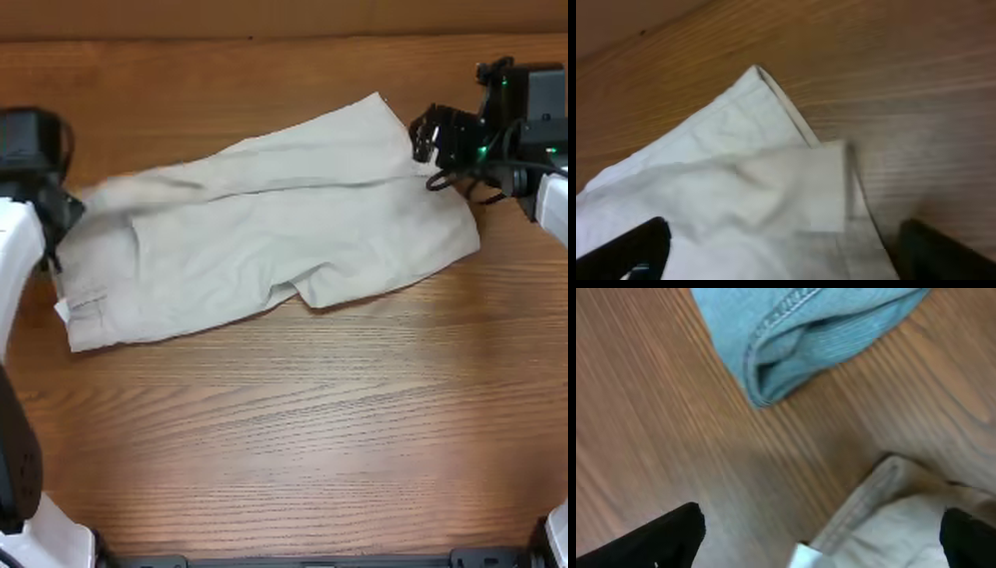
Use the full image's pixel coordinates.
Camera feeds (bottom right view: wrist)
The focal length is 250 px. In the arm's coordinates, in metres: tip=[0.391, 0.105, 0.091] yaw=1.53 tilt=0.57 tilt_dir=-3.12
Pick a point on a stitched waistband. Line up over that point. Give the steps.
Stitched waistband: pixel (857, 502)
Where the gripper would land: (827, 487)
Offset right in the picture ≈ 0.023 m
Offset up in the picture ≈ -0.011 m
Picture right, in the arm's axes = (cos(yaw), sin(yaw)) = (cos(1.53), sin(1.53)) = (0.041, 0.999)
Picture up, in the arm's axes = (-sin(yaw), cos(yaw)) = (-0.999, 0.041)
Move = offset right × picture right + offset up × picture up = 0.023 × (0.041, 0.999) + (-0.011) × (-0.999, 0.041) = (0.012, 0.023) m
Goal = tip + move = (0.391, 0.105) + (0.012, 0.023) = (0.403, 0.128) m
Distance to move = √(0.012² + 0.023²) = 0.026 m
Lined up to begin with (within 0.02 m)? 0.026 ≥ 0.02, so no
